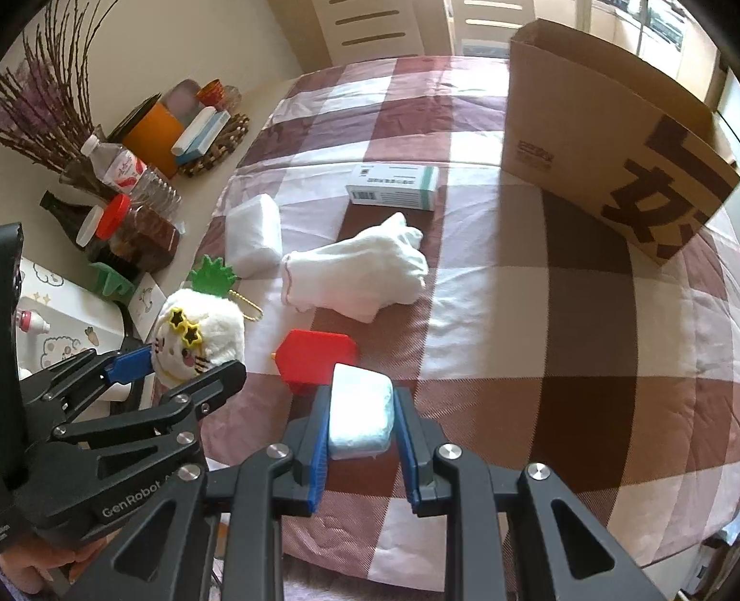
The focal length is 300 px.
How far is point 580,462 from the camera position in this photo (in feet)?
0.572

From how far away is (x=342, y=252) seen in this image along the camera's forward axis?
9.71 inches

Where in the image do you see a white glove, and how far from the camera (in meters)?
[359, 271], 0.243 meters

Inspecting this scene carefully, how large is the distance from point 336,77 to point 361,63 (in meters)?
0.072

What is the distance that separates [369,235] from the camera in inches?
9.60

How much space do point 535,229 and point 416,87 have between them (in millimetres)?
319

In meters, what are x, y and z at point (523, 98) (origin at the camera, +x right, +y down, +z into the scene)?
(0.136, -0.181, 0.190)

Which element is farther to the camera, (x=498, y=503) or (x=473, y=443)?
(x=473, y=443)

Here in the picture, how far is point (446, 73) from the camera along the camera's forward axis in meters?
0.394

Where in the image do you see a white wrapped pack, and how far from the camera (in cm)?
(253, 234), 29.4 cm

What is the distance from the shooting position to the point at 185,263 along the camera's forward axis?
1.193 feet

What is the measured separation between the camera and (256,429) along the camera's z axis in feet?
0.826

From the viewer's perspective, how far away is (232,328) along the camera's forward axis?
14.2cm

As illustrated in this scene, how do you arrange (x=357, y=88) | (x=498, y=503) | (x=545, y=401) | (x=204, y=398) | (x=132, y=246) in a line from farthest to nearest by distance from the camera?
(x=357, y=88), (x=132, y=246), (x=545, y=401), (x=204, y=398), (x=498, y=503)

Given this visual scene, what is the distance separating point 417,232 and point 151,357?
0.767ft

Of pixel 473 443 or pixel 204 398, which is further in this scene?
pixel 473 443

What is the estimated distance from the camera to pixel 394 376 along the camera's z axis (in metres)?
0.243

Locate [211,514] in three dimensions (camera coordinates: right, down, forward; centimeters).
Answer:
(-4.4, 5.9, 5.7)

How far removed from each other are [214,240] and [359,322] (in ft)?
0.807

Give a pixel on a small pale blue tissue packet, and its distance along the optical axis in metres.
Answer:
(360,411), 0.102 metres

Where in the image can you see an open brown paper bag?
(608, 149)
